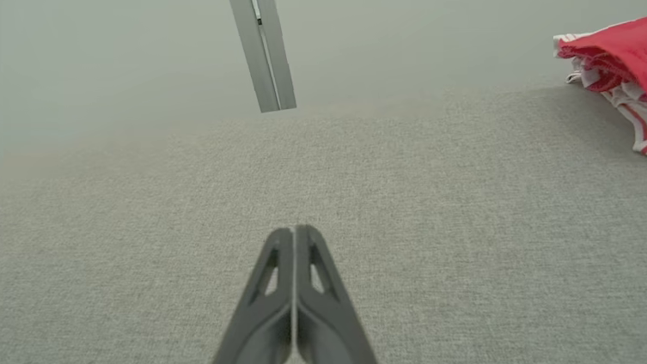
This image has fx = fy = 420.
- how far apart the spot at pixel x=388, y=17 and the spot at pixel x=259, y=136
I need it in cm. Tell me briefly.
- roughly 42.7 cm
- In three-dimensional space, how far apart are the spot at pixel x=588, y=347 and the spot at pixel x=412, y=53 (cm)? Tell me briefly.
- ~64.9 cm
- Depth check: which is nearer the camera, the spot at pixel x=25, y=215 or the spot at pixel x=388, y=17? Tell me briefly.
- The closer one is the spot at pixel x=25, y=215.
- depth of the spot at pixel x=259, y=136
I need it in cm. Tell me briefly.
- It's roughly 42.3 cm from the lens.
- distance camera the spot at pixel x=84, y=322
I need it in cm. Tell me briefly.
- Maybe 24.5 cm.
